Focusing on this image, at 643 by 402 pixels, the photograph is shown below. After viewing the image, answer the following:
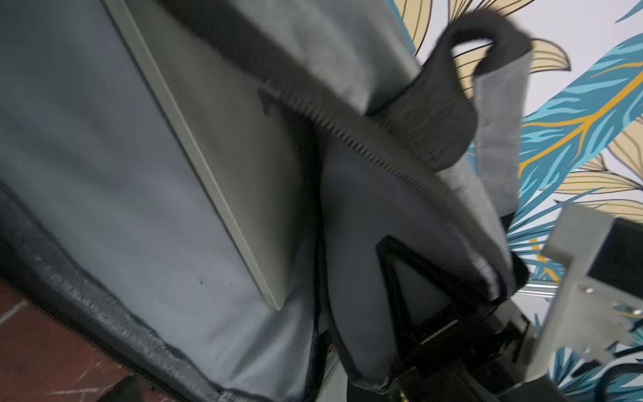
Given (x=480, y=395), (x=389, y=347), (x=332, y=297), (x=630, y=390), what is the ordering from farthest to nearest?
(x=630, y=390), (x=332, y=297), (x=389, y=347), (x=480, y=395)

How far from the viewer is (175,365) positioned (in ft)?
0.565

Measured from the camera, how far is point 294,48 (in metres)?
0.074

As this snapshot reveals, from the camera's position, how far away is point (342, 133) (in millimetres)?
83

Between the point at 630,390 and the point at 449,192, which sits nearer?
the point at 449,192

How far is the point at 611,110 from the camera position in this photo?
0.486 m

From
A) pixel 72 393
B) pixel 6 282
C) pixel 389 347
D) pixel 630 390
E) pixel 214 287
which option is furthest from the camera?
pixel 630 390

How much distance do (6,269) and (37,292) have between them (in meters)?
0.014

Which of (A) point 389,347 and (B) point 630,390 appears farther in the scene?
(B) point 630,390

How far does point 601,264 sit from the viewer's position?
0.159 m

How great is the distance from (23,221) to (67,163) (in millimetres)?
26

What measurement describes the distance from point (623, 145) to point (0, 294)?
2.425 ft

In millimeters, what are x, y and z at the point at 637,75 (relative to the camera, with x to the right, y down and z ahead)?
(408, -152, 443)

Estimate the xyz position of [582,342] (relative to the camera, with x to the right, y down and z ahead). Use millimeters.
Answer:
(135, 69, 170)

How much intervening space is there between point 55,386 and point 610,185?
0.799m

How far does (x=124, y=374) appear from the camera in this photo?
15.1 cm

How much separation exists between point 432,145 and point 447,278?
12.4cm

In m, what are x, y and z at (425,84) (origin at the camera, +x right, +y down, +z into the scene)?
(0.031, -0.033, 0.098)

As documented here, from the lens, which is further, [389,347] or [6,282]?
[389,347]

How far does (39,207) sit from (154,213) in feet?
0.156

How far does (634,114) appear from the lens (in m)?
0.486

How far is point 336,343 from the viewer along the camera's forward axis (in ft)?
0.860

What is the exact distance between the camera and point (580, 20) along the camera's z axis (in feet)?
1.304
